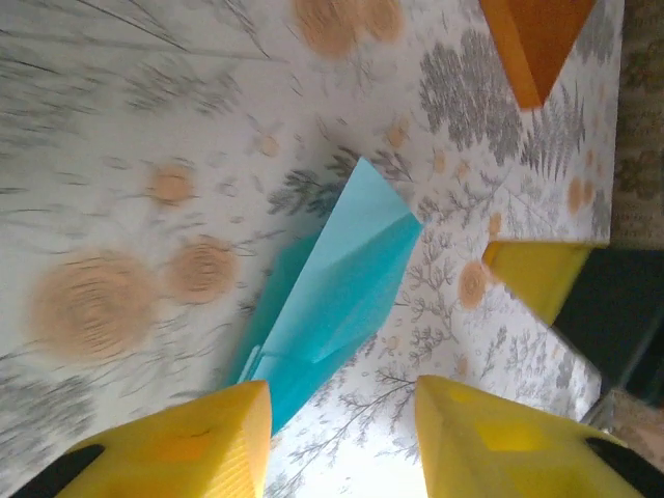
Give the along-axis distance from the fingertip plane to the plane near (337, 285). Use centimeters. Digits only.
10.9
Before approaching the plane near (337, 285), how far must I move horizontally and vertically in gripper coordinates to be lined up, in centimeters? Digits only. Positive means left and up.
(+0.1, -3.5)
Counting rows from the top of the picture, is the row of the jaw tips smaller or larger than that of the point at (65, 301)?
larger
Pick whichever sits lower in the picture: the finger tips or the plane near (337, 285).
the finger tips
